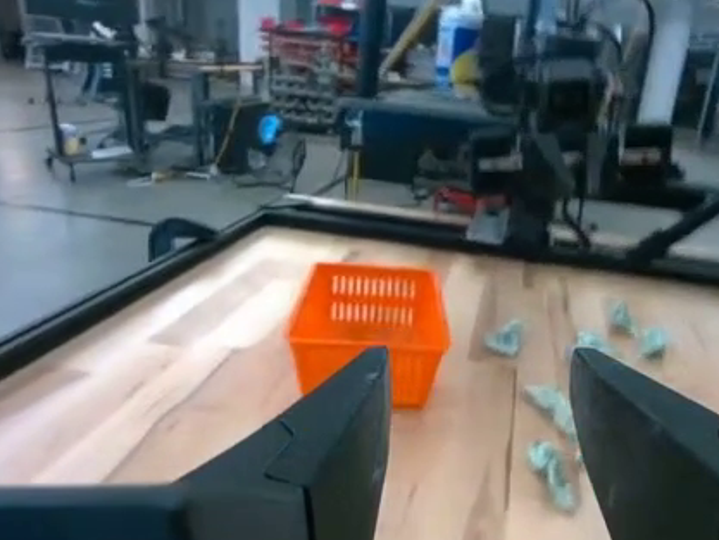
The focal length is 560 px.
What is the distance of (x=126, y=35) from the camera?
321.6 centimetres

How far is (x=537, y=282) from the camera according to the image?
56.3cm

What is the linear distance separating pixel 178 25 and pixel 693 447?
12.787ft

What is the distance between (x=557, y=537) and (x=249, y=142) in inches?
123.21

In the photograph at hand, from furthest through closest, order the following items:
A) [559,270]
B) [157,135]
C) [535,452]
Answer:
[157,135] → [559,270] → [535,452]

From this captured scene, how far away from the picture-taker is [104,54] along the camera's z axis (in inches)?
124.41

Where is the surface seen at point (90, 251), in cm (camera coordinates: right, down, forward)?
(-101.6, -7.2, 227.8)

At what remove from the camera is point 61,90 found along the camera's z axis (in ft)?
11.123

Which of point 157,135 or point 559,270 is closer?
point 559,270

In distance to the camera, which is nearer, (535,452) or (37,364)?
(535,452)

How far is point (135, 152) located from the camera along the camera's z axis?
130.96 inches

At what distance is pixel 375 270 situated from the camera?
46.4 centimetres

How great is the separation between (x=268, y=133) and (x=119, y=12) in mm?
1008

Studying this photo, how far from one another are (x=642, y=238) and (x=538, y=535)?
18.45 inches

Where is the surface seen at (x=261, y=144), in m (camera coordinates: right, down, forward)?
(-0.533, -0.701, 3.213)

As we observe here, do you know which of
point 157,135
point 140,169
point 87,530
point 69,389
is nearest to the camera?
point 87,530

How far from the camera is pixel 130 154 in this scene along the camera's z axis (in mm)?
3330

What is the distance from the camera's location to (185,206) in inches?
107.80

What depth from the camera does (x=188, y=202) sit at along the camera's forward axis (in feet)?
9.064

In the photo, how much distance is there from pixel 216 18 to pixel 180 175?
1.040m

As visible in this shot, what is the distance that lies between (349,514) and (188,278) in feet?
1.557

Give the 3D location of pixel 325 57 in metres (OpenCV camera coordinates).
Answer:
(-0.180, -1.175, 3.147)

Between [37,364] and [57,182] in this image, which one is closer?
[37,364]
